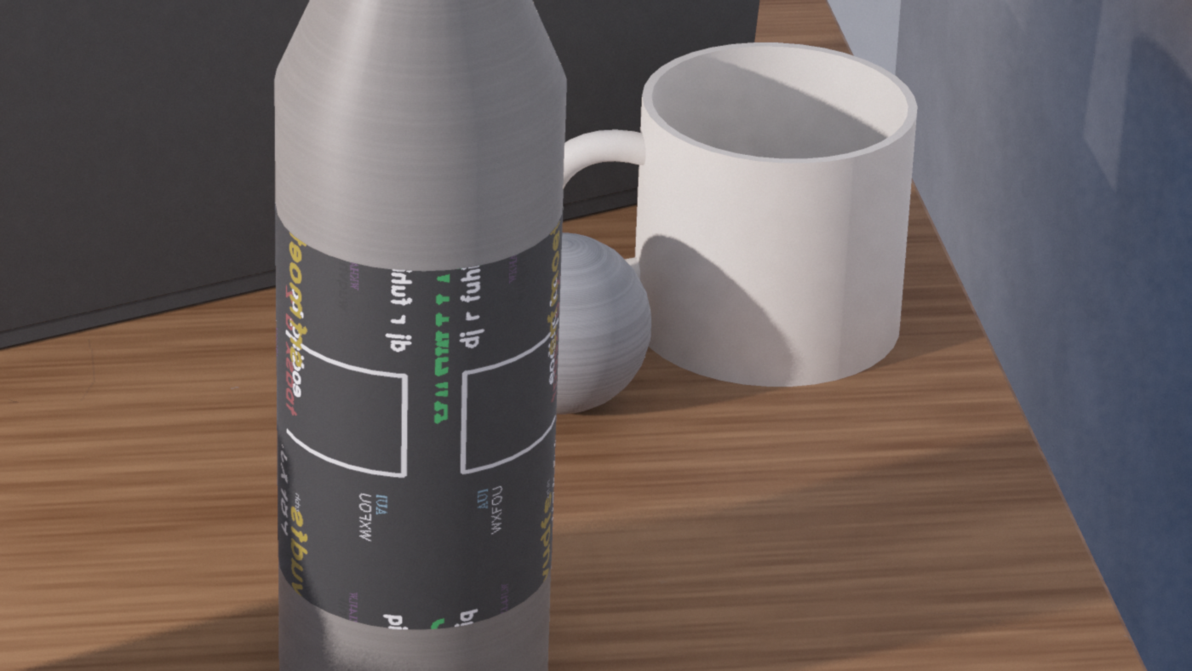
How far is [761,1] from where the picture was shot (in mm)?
1531

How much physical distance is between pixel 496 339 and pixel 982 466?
25.0cm

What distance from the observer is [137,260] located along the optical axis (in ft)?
4.201

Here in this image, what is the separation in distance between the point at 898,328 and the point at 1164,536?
0.174 m

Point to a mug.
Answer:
(769, 226)

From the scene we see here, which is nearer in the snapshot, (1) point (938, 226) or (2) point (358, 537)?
(2) point (358, 537)

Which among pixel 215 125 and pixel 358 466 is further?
pixel 215 125

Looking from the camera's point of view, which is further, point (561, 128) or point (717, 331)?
point (717, 331)

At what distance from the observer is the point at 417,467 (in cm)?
104.5

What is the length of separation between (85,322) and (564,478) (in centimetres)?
17.6

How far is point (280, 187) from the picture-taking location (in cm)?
103.4

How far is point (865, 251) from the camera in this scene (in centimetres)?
125.8

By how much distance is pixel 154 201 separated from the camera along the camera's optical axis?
1271 mm

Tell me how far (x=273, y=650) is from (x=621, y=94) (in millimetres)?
292

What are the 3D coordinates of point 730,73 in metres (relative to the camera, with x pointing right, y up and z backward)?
(0.044, 0.086, -1.308)

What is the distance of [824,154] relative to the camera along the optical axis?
4.333 ft

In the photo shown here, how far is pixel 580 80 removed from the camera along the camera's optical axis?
1332mm

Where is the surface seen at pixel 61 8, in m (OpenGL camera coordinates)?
(-0.163, 0.100, -1.212)
